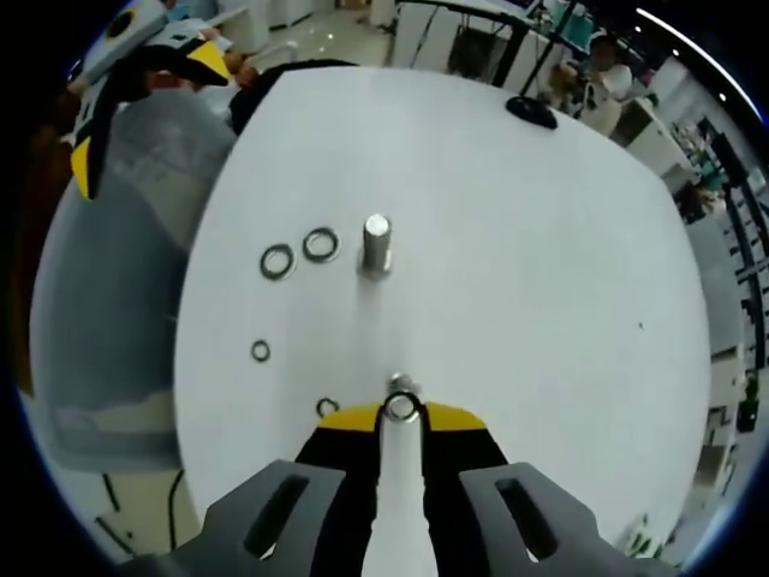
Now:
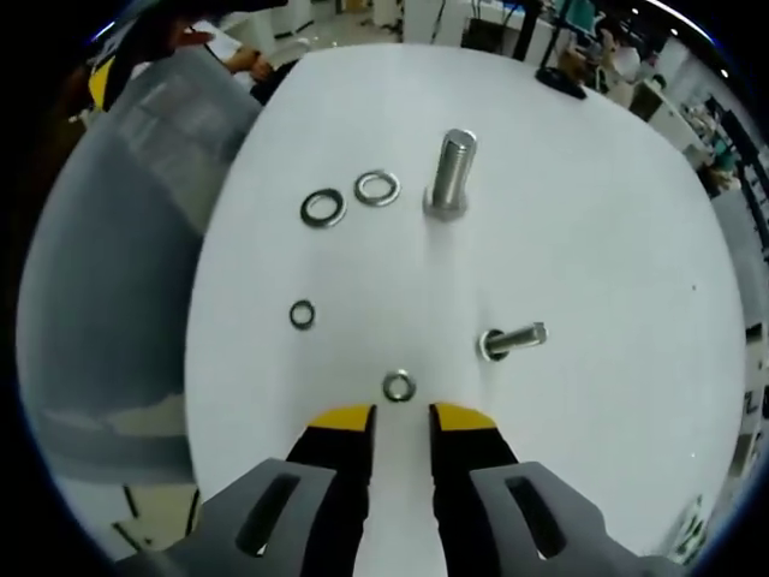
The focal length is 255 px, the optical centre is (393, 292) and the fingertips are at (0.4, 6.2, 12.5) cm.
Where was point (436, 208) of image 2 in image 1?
[366, 270]
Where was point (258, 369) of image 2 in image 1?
[231, 390]
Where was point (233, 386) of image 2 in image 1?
[213, 402]
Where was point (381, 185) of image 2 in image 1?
[325, 243]
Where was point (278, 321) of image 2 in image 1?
[242, 355]
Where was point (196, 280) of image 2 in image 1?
[179, 313]
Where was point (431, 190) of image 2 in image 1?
[362, 256]
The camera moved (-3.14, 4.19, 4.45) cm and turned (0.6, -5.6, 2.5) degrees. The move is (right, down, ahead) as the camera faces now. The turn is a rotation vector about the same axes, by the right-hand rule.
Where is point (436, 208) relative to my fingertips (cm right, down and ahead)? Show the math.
Same point in image 1: (366, 270)
Lens distortion: small
Without the rotation = (366, 270) rotated by (-0.6, 5.6, -2.5) degrees = (390, 273)
Parallax in y = 273 − 208 = 65 px
Pixels from centre = 273 − 292 = -19 px
Depth = (focal length × move down − pixels from centre × move ahead) / parallax = (255 × 4.19 − (-19) × 4.45) / 65 = (1068.45 − (-84.55)) / 65 = 1153 / 65 = 17.7 cm
Right of the camera ≈ 3.2 cm
Down from the camera ≈ -6.2 cm
Offset = (right, down, depth) − fingertips = (3.2, -6.2, 17.7) − (0.4, 6.2, 12.5) = (2.8, -12.4, 5.2) cm
Is that point where the fingertips would close? no
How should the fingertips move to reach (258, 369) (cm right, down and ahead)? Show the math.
Same point in image 1: (231, 390)
Lens distortion: too large to triangulate
Depth ≈ 14.3 cm
Right of the camera ≈ -8.7 cm
Down from the camera ≈ 5.0 cm
Offset = (right, down, depth) − fingertips = (-8.7, 5.0, 14.3) − (0.4, 6.2, 12.5) = (-9.1, -1.2, 1.8) cm
Is that point where the fingertips would close? no
